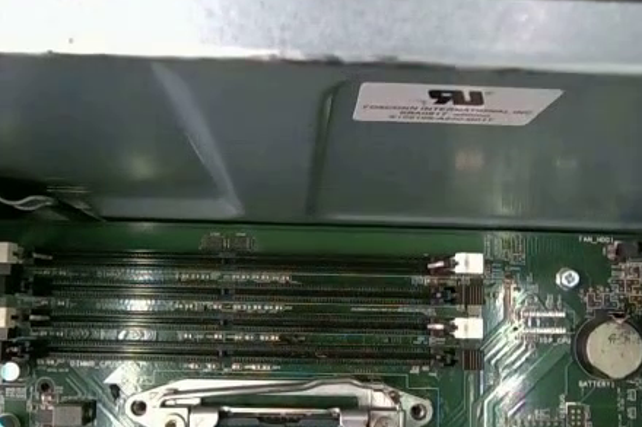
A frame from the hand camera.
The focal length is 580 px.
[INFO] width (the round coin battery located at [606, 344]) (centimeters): 2
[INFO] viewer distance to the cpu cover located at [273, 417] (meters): 0.19
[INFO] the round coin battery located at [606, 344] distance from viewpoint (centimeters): 19
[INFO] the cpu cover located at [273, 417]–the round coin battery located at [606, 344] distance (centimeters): 11
